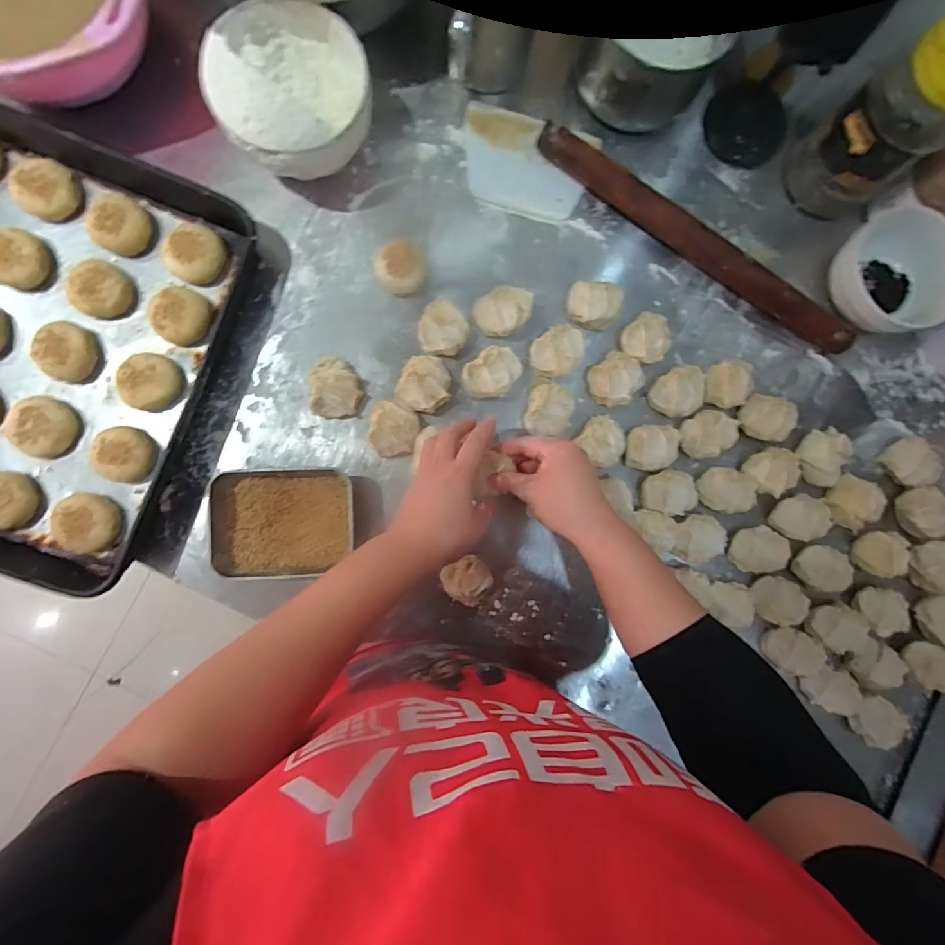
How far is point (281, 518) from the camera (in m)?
0.457
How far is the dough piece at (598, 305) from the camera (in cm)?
50.7
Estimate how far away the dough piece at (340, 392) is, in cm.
48.1
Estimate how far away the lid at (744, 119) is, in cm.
53.2
